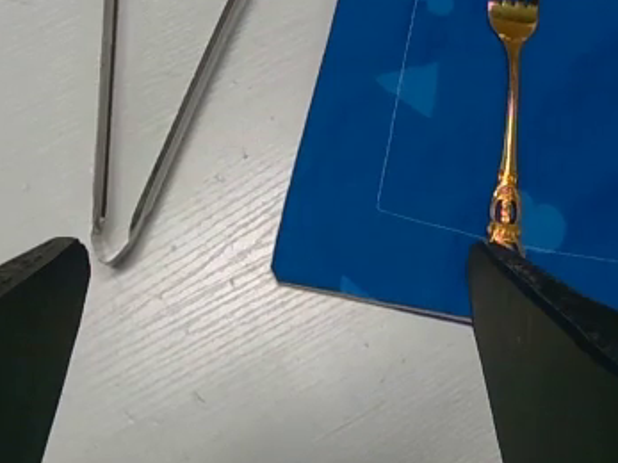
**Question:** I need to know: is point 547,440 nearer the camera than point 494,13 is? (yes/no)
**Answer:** Yes.

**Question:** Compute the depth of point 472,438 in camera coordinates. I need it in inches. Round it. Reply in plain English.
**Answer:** Point 472,438 sits 13 in from the camera.

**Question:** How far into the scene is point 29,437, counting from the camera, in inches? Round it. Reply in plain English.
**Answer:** Point 29,437 has a depth from the camera of 5 in.

